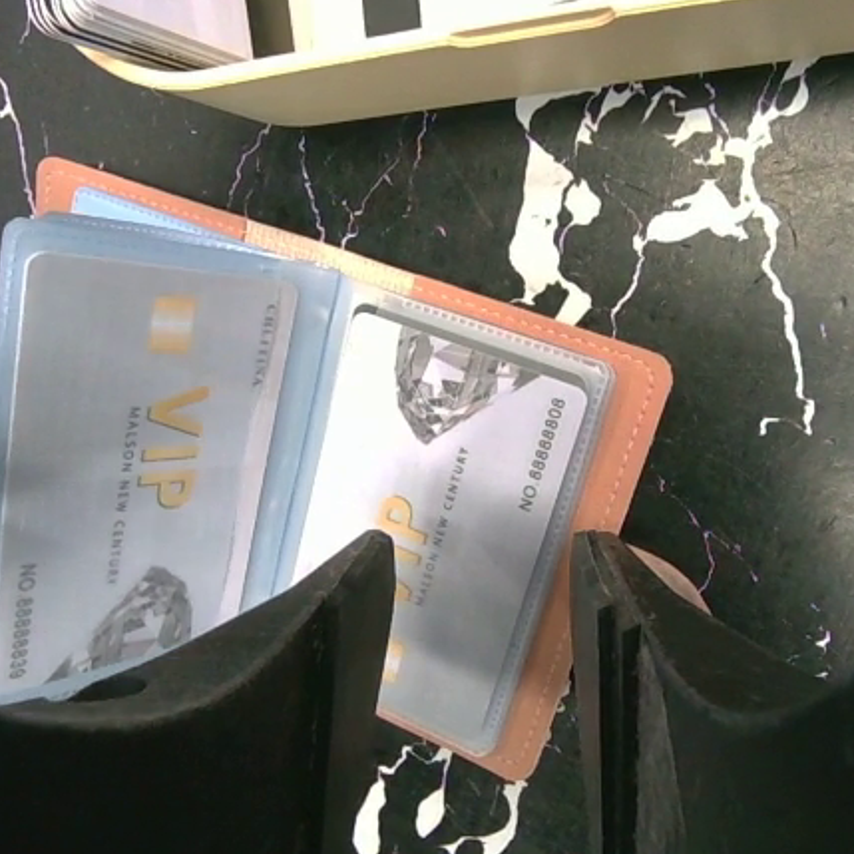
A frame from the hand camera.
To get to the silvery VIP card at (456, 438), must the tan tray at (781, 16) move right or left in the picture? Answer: left
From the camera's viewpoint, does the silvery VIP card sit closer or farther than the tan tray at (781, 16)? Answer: farther
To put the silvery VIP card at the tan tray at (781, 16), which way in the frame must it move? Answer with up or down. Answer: up
